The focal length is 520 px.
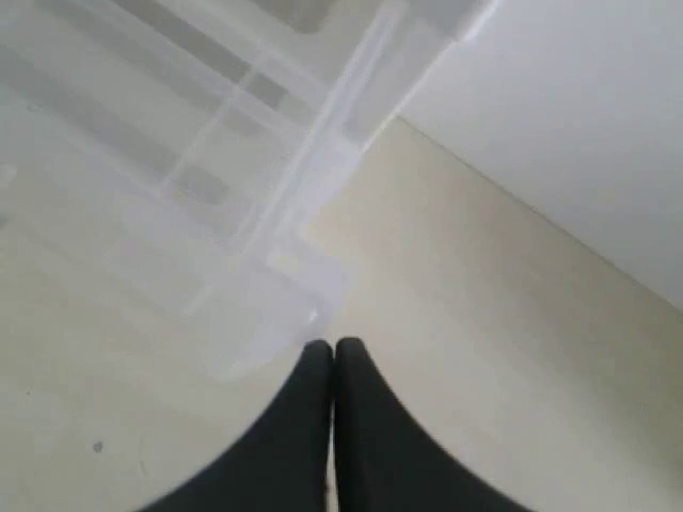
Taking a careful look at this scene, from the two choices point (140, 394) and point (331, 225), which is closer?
point (140, 394)

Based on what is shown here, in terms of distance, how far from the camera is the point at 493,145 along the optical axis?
0.49 metres

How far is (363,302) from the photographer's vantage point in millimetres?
382

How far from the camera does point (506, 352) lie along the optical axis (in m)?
0.43

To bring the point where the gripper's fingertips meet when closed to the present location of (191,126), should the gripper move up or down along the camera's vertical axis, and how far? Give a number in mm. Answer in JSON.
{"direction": "up", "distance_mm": 107}

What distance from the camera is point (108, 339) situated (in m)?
0.28

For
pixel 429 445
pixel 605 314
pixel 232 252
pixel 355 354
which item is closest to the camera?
pixel 429 445

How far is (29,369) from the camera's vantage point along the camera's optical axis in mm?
259

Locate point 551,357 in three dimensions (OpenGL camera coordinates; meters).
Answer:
(0.181, -0.106, -0.454)

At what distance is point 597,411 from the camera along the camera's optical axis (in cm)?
45.0

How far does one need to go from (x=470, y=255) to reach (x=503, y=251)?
0.04 metres

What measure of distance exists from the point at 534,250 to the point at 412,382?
8.65 inches

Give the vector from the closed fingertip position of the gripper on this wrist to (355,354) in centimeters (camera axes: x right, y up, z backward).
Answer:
(0.4, 0.8, 1.4)

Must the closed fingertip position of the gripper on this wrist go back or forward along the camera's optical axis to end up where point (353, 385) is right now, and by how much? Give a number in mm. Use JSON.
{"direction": "back", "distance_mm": 28}

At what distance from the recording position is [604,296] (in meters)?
0.54

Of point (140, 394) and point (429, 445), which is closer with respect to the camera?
point (429, 445)

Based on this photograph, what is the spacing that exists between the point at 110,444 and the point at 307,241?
0.590 ft

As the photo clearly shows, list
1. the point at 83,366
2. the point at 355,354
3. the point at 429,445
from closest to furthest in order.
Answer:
1. the point at 429,445
2. the point at 355,354
3. the point at 83,366

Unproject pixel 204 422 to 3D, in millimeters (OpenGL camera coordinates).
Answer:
(-74, -103, -288)

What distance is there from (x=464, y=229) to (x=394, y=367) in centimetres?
16.5

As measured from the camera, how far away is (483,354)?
417mm

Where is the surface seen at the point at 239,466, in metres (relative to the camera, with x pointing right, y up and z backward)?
(-0.013, -0.030, -0.068)

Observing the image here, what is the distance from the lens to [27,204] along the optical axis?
29.6 centimetres

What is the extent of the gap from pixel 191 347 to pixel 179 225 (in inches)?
3.10

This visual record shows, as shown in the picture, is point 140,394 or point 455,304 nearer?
point 140,394

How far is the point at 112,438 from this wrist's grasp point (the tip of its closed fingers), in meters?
0.20

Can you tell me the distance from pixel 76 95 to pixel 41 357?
16.7cm
